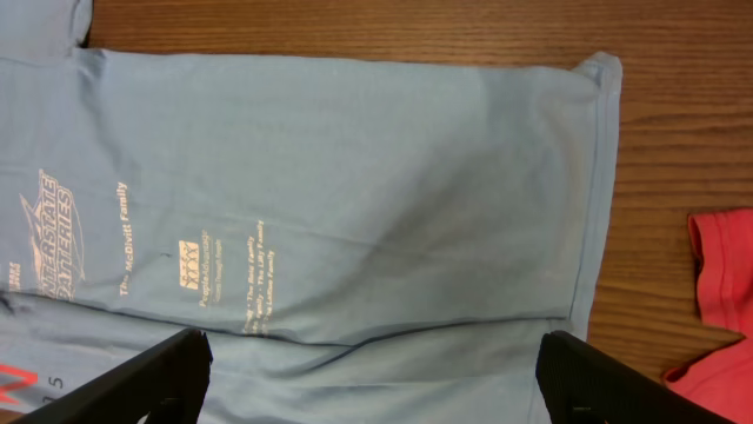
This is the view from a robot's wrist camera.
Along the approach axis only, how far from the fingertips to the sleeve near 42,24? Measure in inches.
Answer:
Roughly 10.9 inches
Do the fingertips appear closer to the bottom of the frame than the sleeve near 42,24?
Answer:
Yes
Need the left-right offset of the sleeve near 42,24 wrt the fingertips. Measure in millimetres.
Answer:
Left: 276 millimetres
